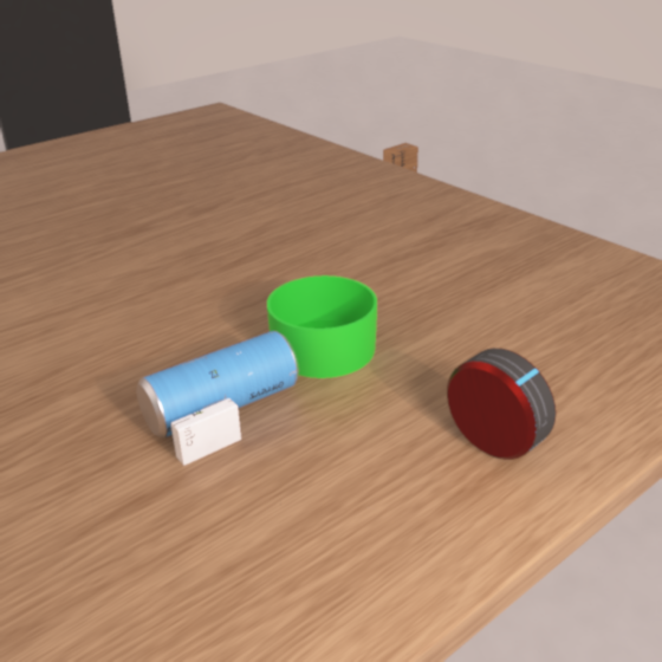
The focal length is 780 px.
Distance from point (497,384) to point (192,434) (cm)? 24.0
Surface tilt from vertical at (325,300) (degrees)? 2
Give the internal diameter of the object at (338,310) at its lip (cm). 9.9
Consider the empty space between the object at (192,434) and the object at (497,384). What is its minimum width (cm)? 17.1
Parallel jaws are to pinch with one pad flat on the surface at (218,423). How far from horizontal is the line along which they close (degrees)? 0
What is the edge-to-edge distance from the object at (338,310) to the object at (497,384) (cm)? 11.2
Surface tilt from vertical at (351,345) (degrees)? 2
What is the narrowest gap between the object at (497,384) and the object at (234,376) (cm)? 13.5
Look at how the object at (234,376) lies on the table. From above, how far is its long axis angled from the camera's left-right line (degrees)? 34
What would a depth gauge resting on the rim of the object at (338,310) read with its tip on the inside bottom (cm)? 5.0
